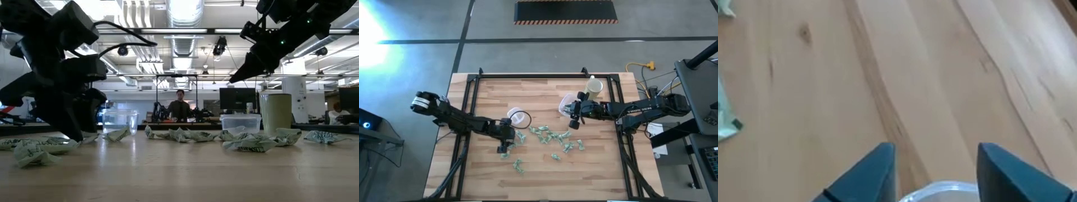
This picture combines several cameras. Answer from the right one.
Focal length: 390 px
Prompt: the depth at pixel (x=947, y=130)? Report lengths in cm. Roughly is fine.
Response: The depth is 28 centimetres.

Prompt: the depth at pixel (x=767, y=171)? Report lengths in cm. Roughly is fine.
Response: The depth is 23 centimetres.

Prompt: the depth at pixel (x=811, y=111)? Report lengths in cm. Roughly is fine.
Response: The depth is 26 centimetres.

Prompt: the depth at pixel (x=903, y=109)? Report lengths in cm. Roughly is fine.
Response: The depth is 28 centimetres.

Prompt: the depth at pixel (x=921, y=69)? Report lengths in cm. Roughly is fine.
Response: The depth is 30 centimetres.

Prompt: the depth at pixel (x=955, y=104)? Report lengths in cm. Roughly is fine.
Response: The depth is 29 centimetres.

